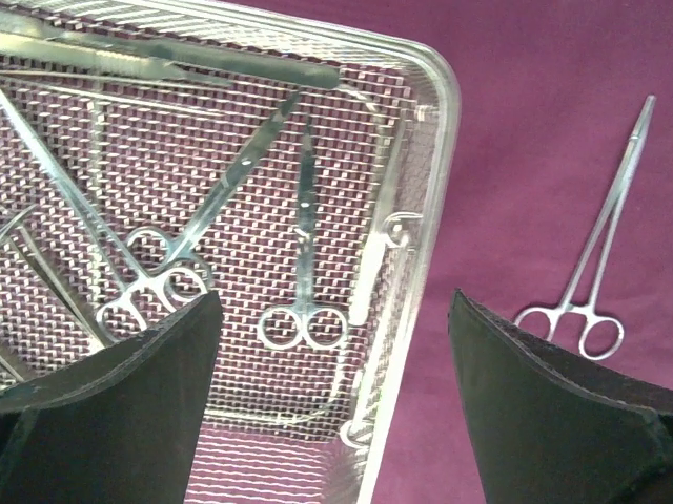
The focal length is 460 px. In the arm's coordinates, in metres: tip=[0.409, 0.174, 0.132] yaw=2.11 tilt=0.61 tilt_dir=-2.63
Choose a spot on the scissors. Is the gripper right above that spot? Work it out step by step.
Scissors: at (611, 209)
Spot straight below the gripper: (331, 227)
Offset right in the picture ≈ 0.164 m
Offset up in the picture ≈ 0.009 m
Picture right, in the arm's axes = (cos(yaw), sin(yaw)) = (cos(2.11), sin(2.11)) = (-0.513, 0.858)
Picture up, in the arm's axes = (-sin(yaw), cos(yaw)) = (-0.858, -0.513)
Move = offset right · picture right + offset up · picture up = 0.164 · (-0.513, 0.858) + 0.009 · (-0.858, -0.513) = (-0.092, 0.136) m
Target = tip + move = (0.409, 0.174) + (-0.092, 0.136) = (0.317, 0.310) m
Distance to move = √((-0.092)² + 0.136²) = 0.164 m
Lined up (within 0.02 m)? 0.164 ≥ 0.02, so no
